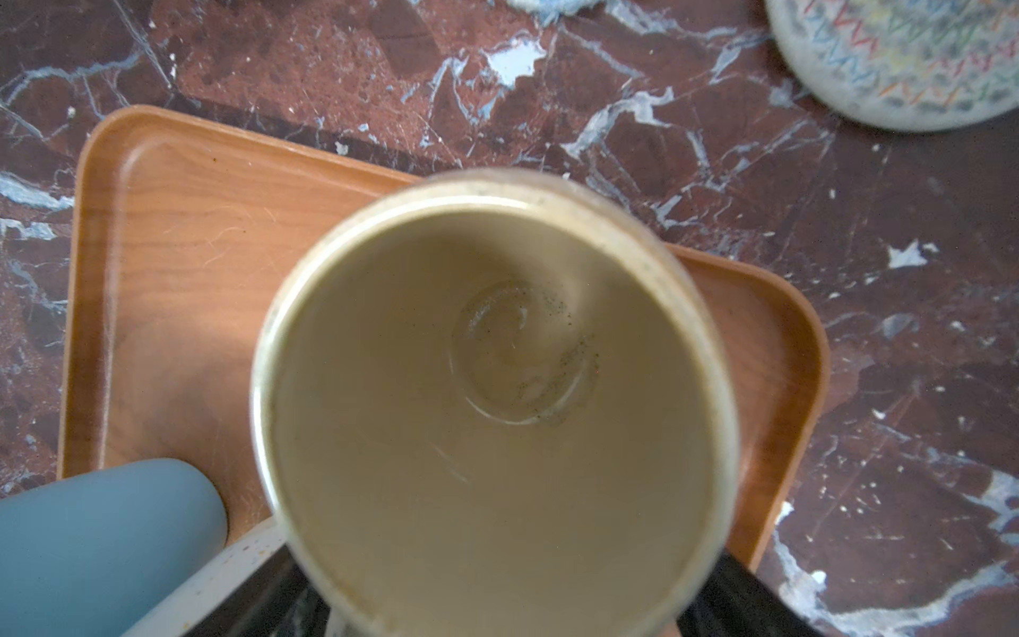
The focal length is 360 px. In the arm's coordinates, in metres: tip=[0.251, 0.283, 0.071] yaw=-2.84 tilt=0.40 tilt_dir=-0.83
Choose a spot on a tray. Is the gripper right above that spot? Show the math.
Tray: pixel (203, 202)
Going straight down, the gripper lands at: (517, 430)
Offset right in the image ≈ -0.141 m
Offset up in the image ≈ 0.092 m
Image right, in the arm's axes = (cos(yaw), sin(yaw)) = (cos(-2.84), sin(-2.84)) = (-0.955, -0.297)
Image up, in the arm's axes = (-sin(yaw), cos(yaw)) = (0.297, -0.955)
Move = offset right * image right + offset up * image up = -0.141 * (-0.955, -0.297) + 0.092 * (0.297, -0.955) = (0.162, -0.046) m
Target = tip + move = (0.251, 0.283) + (0.162, -0.046) = (0.413, 0.237) m
Distance to move = sqrt(0.162^2 + (-0.046)^2) = 0.168 m
Lined up (within 0.02 m)? 0.168 >= 0.02, so no
